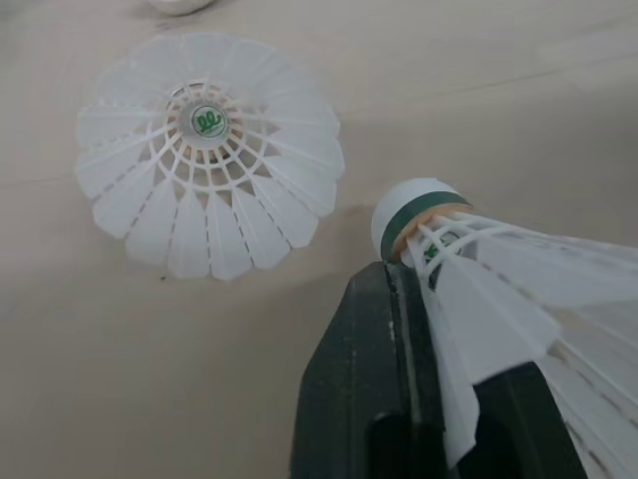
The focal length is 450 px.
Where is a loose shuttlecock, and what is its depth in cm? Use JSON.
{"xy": [208, 154], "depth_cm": 13.6}
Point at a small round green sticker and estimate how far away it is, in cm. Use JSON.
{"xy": [206, 122], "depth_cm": 13.6}
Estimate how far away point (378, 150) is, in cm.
15.2
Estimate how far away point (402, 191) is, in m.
0.11
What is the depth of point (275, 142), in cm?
13.1
